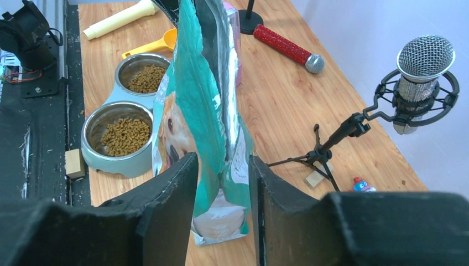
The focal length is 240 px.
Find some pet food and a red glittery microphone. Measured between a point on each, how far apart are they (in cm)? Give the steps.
Pet food: at (126, 136), depth ≈ 47.8 cm
Red glittery microphone: at (311, 60), depth ≈ 66.1 cm
Offset across the image ≈ 48.2 cm
Depth offset = 66.1 - 47.8 = 18.3 cm
Total distance = √(offset across the image² + depth offset²) = √(48.2² + 18.3²) = 51.6 cm
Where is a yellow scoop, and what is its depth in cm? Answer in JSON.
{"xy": [166, 42], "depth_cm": 61.7}
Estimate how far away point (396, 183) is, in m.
0.547
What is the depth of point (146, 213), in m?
0.068
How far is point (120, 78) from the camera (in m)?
0.529
